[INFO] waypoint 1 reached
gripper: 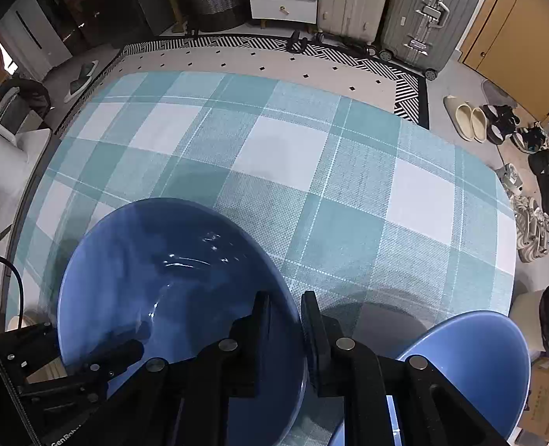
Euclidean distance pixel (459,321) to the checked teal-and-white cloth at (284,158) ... 7.7 inches
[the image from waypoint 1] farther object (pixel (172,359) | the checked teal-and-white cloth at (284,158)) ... the checked teal-and-white cloth at (284,158)
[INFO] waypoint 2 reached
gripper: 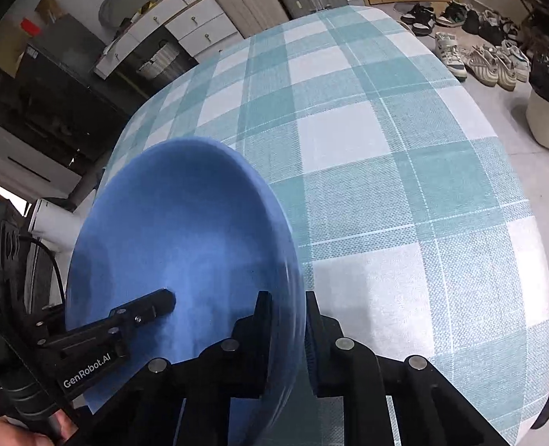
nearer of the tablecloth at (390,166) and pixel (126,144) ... the tablecloth at (390,166)
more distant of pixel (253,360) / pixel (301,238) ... pixel (301,238)
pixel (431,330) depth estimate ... 4.4 inches
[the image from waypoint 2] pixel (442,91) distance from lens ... 6.6 inches
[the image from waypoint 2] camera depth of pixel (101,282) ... 5.5 inches
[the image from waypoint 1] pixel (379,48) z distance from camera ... 33.3 inches
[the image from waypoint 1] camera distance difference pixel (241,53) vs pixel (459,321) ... 32.9 inches
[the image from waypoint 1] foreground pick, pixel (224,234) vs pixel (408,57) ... pixel (224,234)
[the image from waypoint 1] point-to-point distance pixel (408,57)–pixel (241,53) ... 31.0 inches
